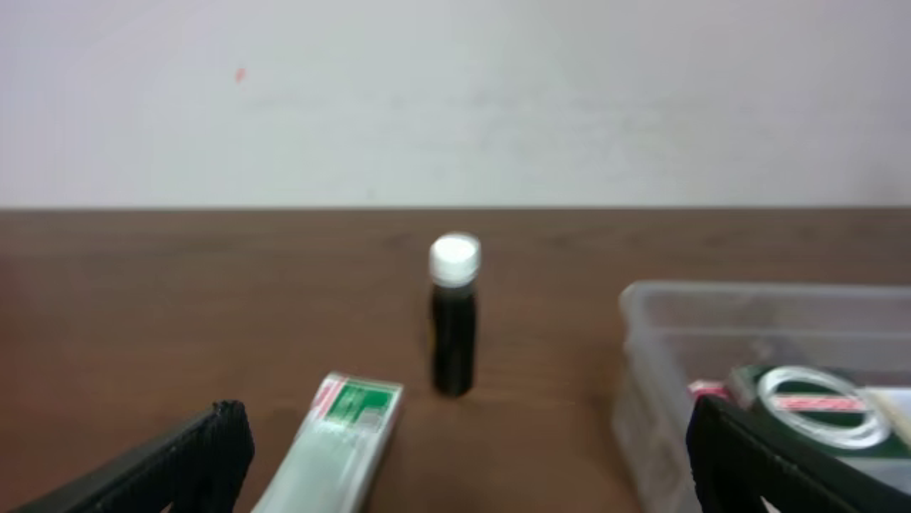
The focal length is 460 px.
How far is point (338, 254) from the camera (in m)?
0.515
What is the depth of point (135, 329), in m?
0.390
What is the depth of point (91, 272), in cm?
46.4
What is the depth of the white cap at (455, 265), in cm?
30.9
